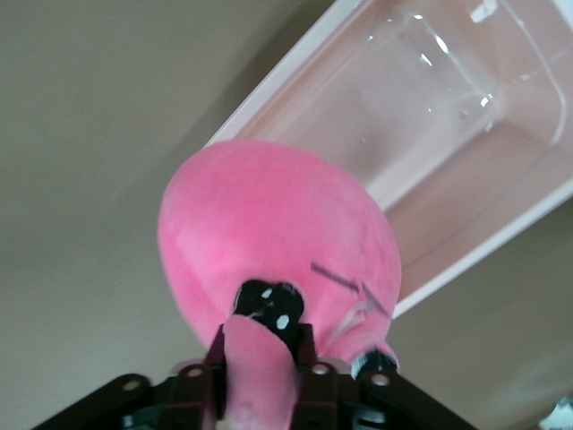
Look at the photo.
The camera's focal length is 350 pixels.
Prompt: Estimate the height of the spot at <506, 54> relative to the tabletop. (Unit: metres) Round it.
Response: Its height is 0.04 m.

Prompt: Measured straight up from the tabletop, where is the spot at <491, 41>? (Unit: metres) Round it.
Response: Its height is 0.03 m.

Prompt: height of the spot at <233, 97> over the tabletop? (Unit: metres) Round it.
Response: It's 0.00 m up.

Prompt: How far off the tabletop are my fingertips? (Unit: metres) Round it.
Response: The tips are 0.29 m up.

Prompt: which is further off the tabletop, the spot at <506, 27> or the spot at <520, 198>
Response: It's the spot at <520, 198>.

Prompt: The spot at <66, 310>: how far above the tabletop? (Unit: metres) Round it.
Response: Its height is 0.00 m.

